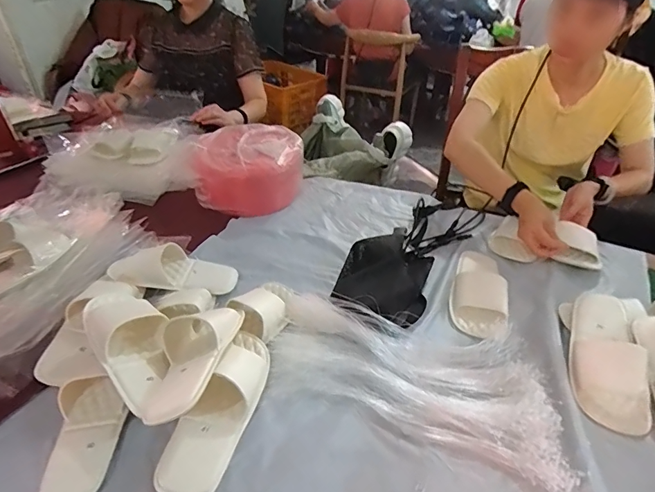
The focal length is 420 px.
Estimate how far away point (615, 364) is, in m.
0.629
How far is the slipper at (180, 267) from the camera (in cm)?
81.2
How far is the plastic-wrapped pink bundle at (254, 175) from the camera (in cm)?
111.1
